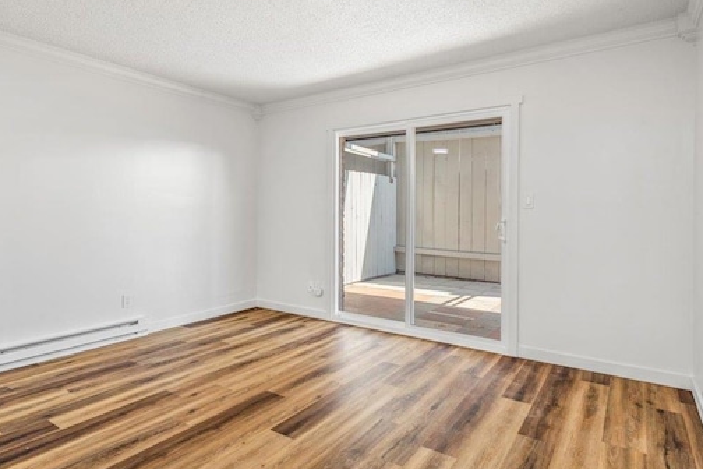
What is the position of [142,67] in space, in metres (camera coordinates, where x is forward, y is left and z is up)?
(3.88, 1.99, 1.59)

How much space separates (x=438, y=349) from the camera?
12.5 ft

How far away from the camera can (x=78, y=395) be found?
9.26ft

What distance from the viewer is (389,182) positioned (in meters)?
4.70

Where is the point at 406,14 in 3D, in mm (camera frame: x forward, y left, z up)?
(2782, -375, 1504)

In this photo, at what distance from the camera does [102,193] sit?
12.5ft

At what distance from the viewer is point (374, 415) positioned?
2582mm

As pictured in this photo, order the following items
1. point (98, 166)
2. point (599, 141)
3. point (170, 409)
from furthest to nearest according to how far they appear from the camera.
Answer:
point (98, 166) → point (599, 141) → point (170, 409)

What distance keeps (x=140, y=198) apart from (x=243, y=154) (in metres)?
1.44

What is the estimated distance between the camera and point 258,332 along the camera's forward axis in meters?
4.30

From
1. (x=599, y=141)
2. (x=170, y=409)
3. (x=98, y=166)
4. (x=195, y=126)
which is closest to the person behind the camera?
(x=170, y=409)

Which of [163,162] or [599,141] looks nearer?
[599,141]

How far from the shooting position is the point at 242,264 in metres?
5.21

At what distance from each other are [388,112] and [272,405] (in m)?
3.00

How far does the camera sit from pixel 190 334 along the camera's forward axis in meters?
4.23

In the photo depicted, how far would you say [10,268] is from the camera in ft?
10.6

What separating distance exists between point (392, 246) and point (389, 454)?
2740 mm

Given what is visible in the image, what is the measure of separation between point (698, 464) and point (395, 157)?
343cm

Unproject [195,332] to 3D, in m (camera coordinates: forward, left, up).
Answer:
(4.28, 1.59, -0.99)

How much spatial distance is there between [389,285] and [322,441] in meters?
2.86

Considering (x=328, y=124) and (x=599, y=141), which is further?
(x=328, y=124)

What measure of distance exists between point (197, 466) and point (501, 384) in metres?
2.07

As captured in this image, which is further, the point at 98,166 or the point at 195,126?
the point at 195,126
